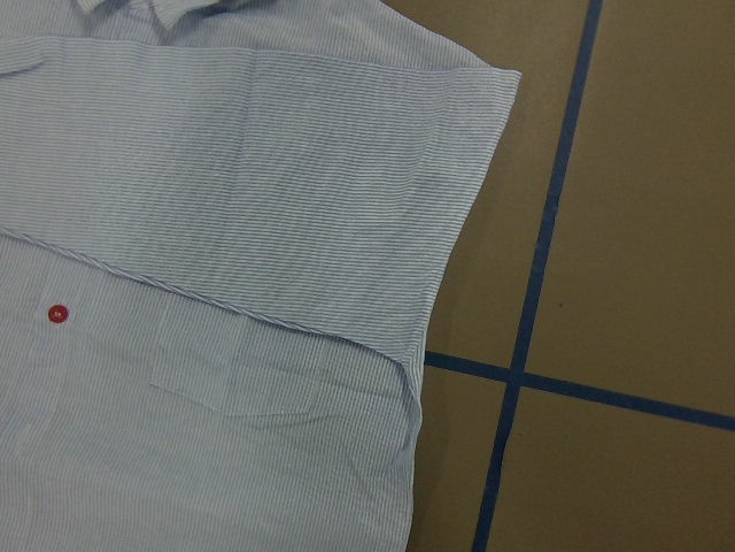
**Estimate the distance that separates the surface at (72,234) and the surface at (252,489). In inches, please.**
about 8.5 inches

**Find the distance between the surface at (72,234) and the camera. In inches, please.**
about 14.5 inches

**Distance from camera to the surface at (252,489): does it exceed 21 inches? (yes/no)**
no

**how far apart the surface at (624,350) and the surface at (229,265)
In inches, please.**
about 11.2 inches

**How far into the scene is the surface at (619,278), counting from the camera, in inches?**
about 14.9 inches

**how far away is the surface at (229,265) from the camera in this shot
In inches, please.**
about 14.6 inches

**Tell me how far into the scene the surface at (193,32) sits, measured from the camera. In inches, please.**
about 15.1 inches

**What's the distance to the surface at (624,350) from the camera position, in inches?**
about 14.8 inches

